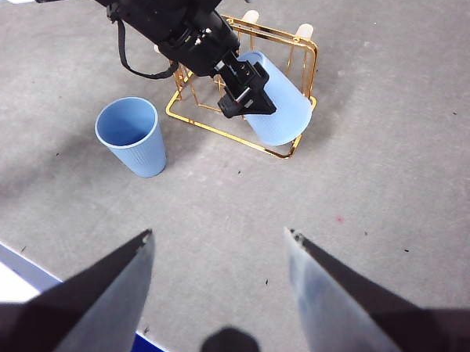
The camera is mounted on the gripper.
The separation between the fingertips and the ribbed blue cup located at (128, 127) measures 43 cm.
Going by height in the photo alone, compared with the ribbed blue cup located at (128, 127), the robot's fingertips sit lower.
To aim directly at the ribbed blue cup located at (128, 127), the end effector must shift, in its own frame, down.
